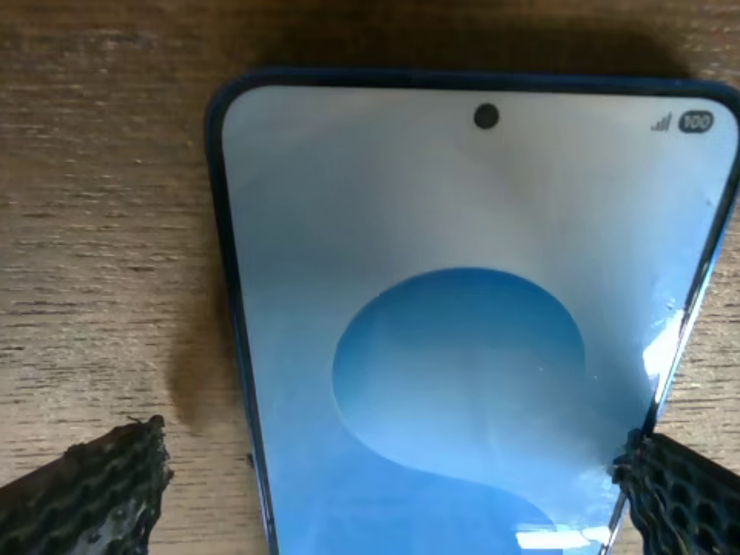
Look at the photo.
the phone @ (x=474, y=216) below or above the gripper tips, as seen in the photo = Above.
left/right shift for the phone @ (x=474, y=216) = Right: 0.01 m.
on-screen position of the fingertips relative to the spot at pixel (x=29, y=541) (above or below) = Above.
